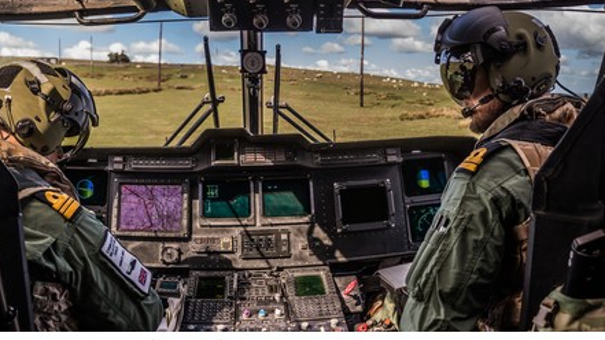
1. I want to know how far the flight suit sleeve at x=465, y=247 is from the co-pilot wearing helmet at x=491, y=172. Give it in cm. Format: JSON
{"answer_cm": 16.6}
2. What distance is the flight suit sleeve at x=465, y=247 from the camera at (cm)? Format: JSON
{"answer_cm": 162.3}
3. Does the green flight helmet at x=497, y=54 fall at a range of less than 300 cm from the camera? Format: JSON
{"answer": true}
